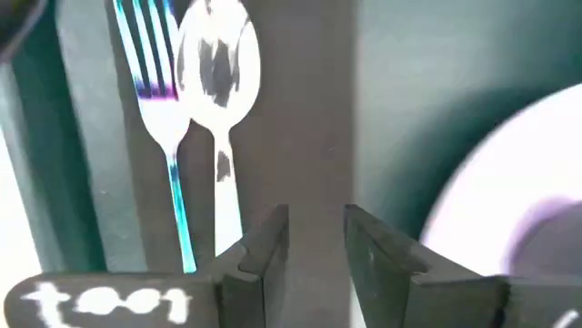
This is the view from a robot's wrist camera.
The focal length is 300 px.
Hit the teal-handled fork at (168, 119) from its right side, as seen in the image: would it move toward the picture's middle?
No.
Swiping the teal-handled fork at (168, 119) toward the gripper: right or left, from the camera's view?
Right.
